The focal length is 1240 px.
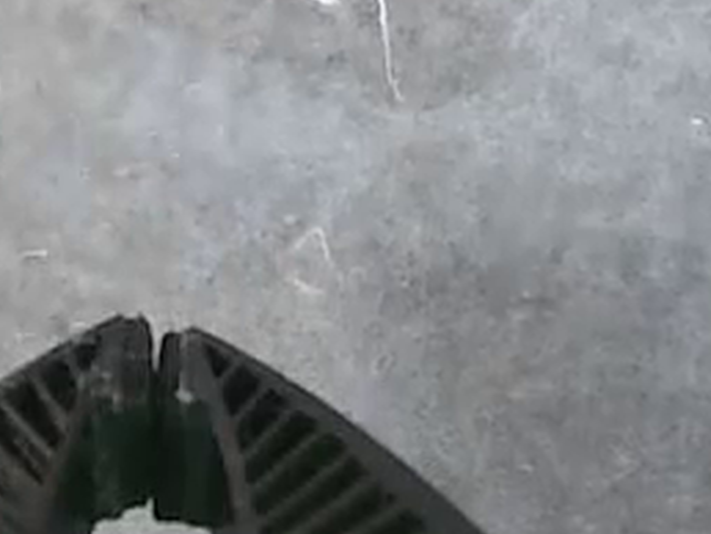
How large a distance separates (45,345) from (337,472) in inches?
3.43

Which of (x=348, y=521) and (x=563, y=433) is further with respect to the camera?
(x=563, y=433)

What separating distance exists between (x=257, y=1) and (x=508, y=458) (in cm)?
7.8

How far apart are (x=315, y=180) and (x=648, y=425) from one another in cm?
5.8

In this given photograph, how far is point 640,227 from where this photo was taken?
18.1 cm

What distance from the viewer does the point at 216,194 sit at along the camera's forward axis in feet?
0.610

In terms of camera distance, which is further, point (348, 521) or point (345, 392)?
point (345, 392)

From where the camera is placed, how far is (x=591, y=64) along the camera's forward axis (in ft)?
0.610

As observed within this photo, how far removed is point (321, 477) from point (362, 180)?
8.4cm

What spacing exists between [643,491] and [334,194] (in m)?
0.059

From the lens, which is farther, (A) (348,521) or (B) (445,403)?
(B) (445,403)

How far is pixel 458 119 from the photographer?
18.6 cm

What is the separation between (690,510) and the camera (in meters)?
0.173

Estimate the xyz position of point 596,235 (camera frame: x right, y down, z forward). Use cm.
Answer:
(3.4, -0.5, 18.1)

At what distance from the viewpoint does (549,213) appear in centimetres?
18.2

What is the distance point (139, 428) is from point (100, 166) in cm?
7.4

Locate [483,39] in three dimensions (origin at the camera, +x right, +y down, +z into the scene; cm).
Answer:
(1.9, -3.4, 18.8)

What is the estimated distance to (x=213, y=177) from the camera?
0.186m

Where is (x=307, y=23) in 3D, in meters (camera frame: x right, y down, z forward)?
(-0.007, -0.038, 0.190)

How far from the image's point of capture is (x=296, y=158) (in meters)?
0.186

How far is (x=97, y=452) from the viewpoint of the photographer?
4.59 inches
